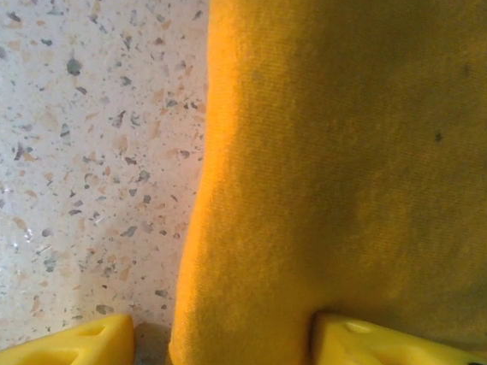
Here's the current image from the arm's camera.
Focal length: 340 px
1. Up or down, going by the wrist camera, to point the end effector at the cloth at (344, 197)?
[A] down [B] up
B
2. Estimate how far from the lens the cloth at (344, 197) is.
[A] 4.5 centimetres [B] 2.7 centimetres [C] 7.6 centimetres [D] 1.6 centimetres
C
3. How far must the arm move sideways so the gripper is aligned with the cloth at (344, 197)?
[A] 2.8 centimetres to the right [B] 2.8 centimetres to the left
A
